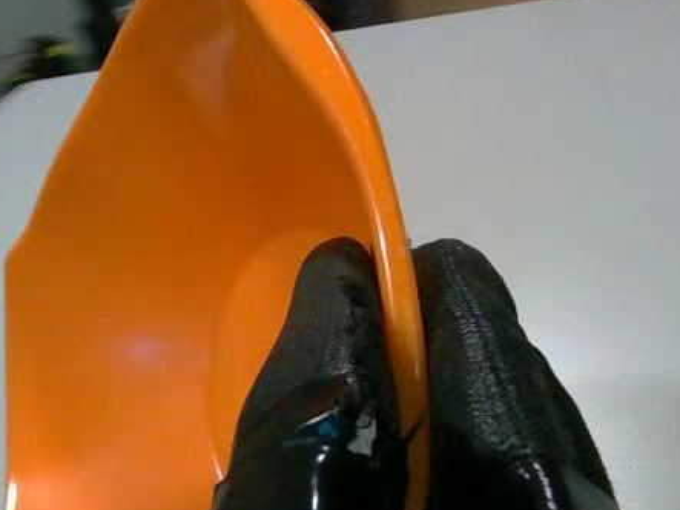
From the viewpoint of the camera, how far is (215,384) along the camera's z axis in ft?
0.621

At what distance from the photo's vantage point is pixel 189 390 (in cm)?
19.4

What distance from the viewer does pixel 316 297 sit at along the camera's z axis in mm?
73

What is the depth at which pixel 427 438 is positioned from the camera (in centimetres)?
6.8

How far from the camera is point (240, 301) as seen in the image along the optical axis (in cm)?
18.1

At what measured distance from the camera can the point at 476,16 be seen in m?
0.730

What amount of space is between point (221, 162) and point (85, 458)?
10.4cm

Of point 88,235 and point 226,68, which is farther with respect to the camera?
point 88,235

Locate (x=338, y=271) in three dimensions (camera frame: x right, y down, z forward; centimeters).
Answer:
(0.0, 0.2, 7.6)

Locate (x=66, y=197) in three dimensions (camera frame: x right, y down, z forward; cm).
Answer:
(-8.2, -1.7, 18.7)

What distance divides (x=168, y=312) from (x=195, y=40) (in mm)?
91

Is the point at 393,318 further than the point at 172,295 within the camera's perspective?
No

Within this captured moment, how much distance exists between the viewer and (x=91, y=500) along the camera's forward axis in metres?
0.190

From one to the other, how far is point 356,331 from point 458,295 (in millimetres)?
14

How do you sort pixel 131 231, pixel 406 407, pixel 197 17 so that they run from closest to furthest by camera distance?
pixel 406 407 → pixel 197 17 → pixel 131 231

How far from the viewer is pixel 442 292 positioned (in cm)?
7.5

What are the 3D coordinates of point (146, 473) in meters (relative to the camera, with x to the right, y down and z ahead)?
(-0.058, 0.065, 0.190)

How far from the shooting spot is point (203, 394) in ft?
0.631

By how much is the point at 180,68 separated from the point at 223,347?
0.274 ft

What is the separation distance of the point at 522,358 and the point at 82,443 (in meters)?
0.169

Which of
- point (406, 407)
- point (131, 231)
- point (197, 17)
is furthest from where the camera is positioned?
point (131, 231)

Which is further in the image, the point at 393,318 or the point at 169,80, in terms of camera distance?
the point at 169,80

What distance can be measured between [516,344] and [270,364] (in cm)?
2.6
